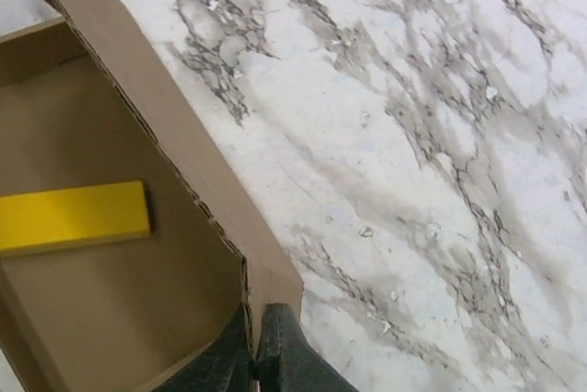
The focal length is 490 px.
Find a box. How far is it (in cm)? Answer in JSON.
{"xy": [62, 104], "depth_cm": 28.5}
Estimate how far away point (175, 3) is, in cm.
32.3
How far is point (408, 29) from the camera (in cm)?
35.5
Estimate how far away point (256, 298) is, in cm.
13.2
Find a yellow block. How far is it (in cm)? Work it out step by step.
Position in the image: (51, 220)
Opposite edges: (54, 191), (61, 247)
Size in pixels = sqrt((61 - 54)**2 + (247 - 191)**2) = 56 px
True size ~ 3.0 cm
Distance = focal length * true size / size in pixels = 490 * 3.0 / 56 = 26.2 cm
